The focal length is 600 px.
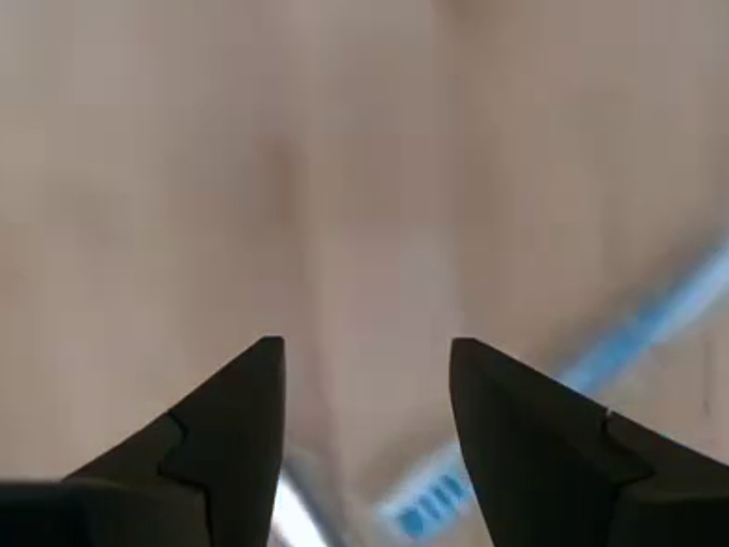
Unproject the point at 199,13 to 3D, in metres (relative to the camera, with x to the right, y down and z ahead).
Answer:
(-0.049, -0.078, 0.174)

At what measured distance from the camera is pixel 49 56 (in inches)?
6.88

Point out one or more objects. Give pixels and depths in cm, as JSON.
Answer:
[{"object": "pale blue toothbrush", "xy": [609, 362], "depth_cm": 20.7}]

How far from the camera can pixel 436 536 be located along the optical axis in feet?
0.762

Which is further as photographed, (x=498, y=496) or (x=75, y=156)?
(x=75, y=156)

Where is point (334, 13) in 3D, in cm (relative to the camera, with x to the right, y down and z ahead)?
(-0.9, -7.7, 17.7)

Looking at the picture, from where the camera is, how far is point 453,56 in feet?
0.599

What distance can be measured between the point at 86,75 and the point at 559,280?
16.6 cm

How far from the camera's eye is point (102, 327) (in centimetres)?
20.1

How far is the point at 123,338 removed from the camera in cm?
20.3

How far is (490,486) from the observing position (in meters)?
0.090

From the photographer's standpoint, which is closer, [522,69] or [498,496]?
[498,496]

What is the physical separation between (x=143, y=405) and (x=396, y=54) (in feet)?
0.482

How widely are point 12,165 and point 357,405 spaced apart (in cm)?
14.1

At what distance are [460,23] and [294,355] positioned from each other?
4.69 inches

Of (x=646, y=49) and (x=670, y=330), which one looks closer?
(x=646, y=49)

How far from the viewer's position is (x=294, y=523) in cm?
22.3

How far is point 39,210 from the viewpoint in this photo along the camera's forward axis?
0.188 meters
